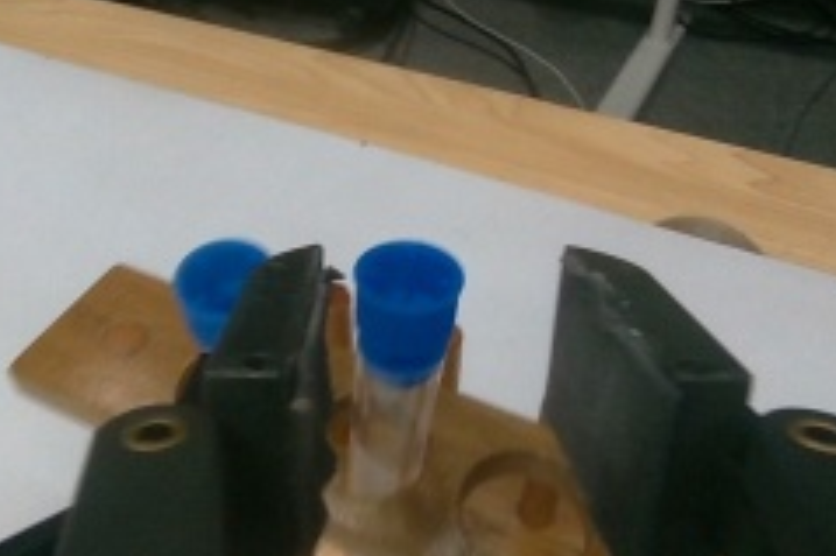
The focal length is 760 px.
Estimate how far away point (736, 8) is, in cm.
168.7
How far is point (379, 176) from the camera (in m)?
0.33
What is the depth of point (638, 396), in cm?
7.7
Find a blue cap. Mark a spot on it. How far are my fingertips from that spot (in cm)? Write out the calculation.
Where the fingertips would meet: at (426, 329), depth ≈ 11.2 cm
Blue cap: at (411, 278), depth ≈ 11.5 cm
Forward = object depth - fingertip depth = 11.5 - 11.2 = 0.3 cm
Right of the fingertips ≈ -0.2 cm
Down from the fingertips ≈ -0.8 cm
Total distance = √(forward² + right² + down²) = √(0.3² + (-0.2)² + (-0.8)²) = 0.9 cm
